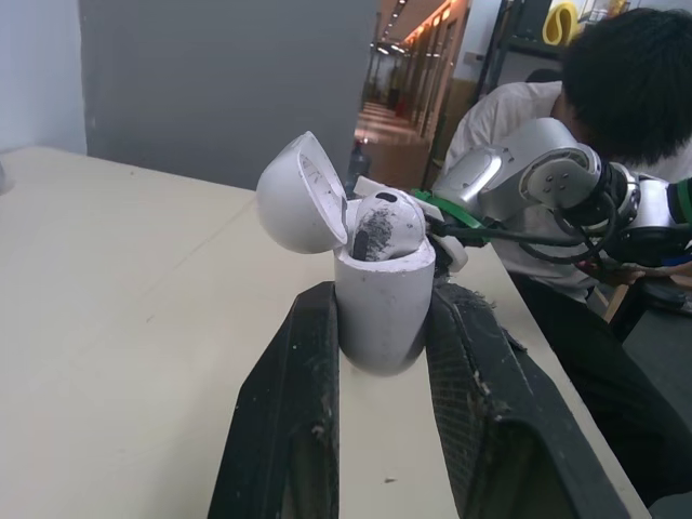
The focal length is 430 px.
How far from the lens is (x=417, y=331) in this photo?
83 millimetres

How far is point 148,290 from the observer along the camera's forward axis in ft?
1.175

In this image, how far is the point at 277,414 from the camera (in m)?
0.060

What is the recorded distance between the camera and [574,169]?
28.8cm

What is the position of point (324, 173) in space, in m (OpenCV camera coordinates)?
(-0.004, -0.017, 0.088)

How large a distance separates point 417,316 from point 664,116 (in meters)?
0.713

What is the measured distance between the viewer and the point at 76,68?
2.358ft

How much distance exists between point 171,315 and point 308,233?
28.5 centimetres

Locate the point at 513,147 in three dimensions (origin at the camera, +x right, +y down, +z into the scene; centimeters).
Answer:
(12.2, -8.1, 31.1)

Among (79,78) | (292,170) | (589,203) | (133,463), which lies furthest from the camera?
(79,78)

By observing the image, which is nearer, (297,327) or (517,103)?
(297,327)

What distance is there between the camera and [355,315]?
0.268ft

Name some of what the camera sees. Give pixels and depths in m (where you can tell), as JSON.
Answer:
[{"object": "case", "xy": [378, 297], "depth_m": 0.078}, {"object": "person", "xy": [606, 108]}]

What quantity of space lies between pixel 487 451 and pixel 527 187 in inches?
10.86

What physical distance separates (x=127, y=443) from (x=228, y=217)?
1.125ft

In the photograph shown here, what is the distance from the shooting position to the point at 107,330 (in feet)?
1.000

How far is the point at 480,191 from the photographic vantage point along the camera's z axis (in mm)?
309

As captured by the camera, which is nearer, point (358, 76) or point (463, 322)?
point (463, 322)
